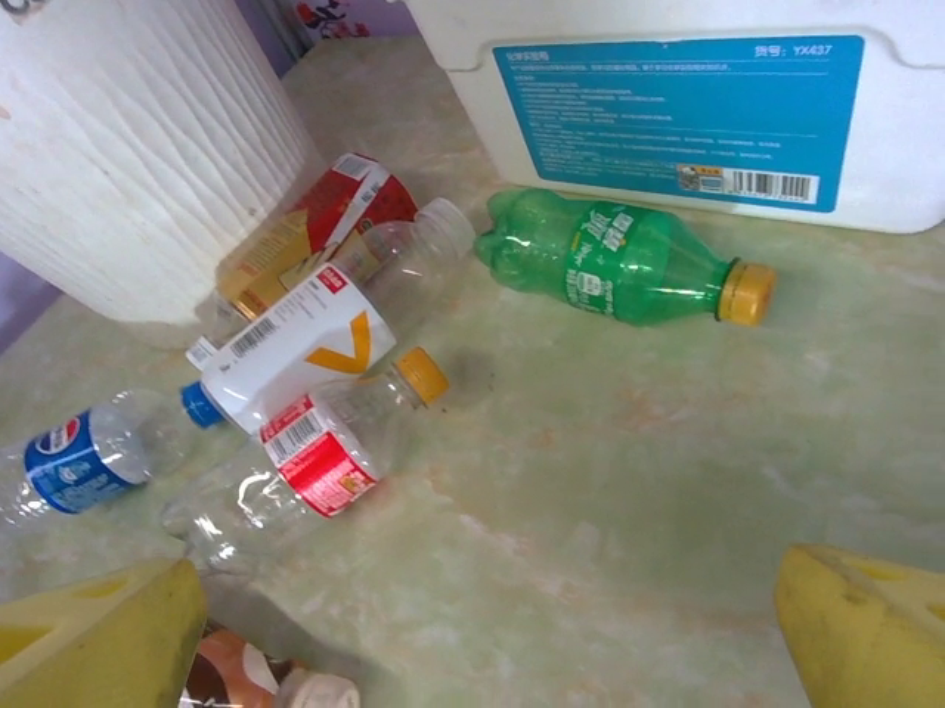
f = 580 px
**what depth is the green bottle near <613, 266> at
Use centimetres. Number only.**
28.7

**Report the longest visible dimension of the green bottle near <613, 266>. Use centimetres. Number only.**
16.3

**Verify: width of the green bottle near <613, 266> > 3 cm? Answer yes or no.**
Yes.

